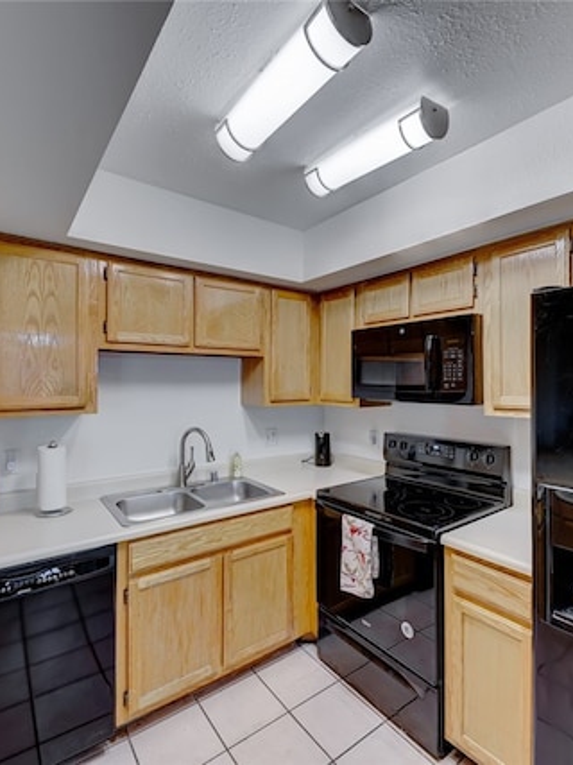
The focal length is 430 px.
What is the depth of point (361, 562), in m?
1.928
